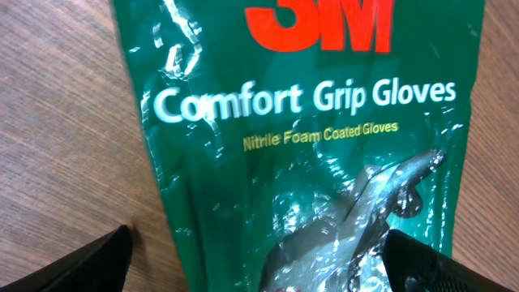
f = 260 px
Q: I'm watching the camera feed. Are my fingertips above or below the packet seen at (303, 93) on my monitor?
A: below
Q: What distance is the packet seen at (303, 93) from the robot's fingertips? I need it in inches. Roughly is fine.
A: roughly 2 inches
